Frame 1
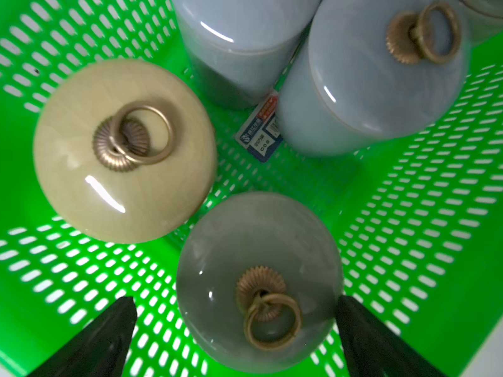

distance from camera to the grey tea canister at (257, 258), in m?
The camera is 0.091 m from the grey tea canister at (257, 258).
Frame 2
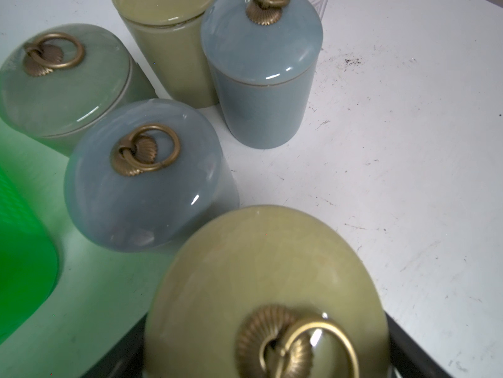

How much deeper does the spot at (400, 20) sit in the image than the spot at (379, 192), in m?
The gap is 0.058 m.
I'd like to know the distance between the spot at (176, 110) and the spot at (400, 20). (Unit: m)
0.295 m
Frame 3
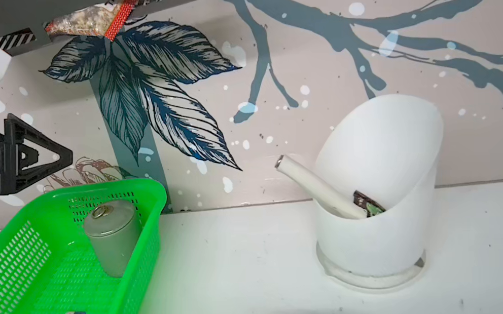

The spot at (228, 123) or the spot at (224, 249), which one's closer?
The spot at (224, 249), it seems.
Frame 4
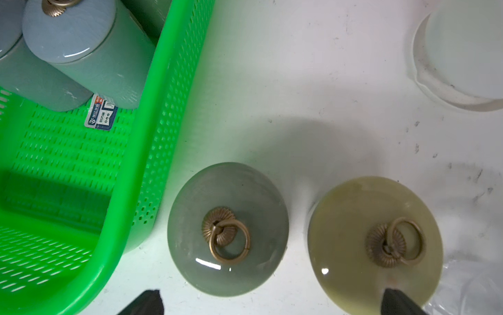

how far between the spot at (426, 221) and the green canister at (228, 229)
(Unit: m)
They're about 0.114 m apart.
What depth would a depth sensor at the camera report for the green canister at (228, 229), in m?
Around 0.137 m.
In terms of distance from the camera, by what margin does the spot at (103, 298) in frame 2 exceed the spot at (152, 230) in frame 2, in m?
My estimate is 0.076 m.
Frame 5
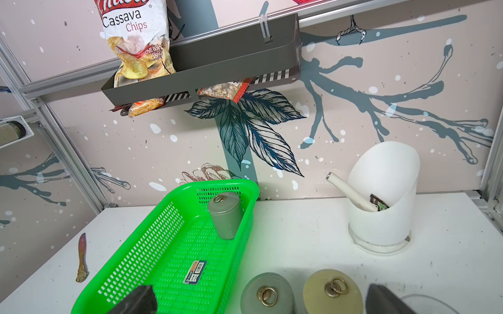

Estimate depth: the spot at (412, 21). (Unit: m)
The spot at (412, 21) sits about 0.444 m away.
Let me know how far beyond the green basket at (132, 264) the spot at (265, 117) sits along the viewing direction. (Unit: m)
I'd say 0.135 m.
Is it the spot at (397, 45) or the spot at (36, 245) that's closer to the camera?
The spot at (397, 45), it seems.
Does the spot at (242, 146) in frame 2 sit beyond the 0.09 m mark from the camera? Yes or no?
Yes
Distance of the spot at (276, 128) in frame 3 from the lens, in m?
Estimated at 0.593 m.
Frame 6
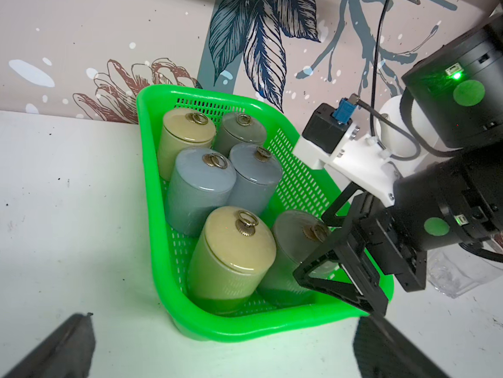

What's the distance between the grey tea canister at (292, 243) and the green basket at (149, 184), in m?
My estimate is 0.163 m.
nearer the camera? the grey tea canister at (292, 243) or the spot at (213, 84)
Looks like the grey tea canister at (292, 243).
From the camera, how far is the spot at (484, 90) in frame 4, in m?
It's 0.186 m away.
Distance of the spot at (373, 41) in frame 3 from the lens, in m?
Depth: 0.540 m.
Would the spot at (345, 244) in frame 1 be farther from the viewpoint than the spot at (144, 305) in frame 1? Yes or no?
Yes
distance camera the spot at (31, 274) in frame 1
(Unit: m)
Its depth is about 0.093 m.
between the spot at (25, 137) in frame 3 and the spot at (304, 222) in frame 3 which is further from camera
The spot at (304, 222) in frame 3 is the more distant one.
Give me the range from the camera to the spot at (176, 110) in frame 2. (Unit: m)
It's 0.116 m away.
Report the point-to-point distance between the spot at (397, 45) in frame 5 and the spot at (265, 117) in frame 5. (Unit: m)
0.323 m
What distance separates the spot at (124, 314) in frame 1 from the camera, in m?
It's 0.084 m away.
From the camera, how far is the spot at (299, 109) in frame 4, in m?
Maybe 0.251 m.
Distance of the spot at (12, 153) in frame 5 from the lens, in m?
The camera is 0.665 m from the spot at (12, 153) in frame 5.
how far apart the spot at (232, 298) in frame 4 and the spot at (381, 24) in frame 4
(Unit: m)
Best guess: 0.315 m.
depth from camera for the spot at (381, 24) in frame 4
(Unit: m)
About 0.259 m from the camera.
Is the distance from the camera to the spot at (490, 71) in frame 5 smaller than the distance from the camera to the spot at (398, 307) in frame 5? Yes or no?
No
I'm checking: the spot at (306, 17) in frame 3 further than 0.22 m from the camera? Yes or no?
Yes
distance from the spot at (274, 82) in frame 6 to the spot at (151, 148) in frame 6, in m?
approx 0.389 m
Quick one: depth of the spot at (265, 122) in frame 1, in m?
The camera is 0.188 m from the spot at (265, 122) in frame 1.
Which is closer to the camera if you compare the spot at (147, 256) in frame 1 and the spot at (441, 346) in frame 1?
It looks like the spot at (441, 346) in frame 1 is nearer.
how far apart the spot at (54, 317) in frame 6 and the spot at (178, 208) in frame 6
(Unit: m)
Close to 0.160 m.
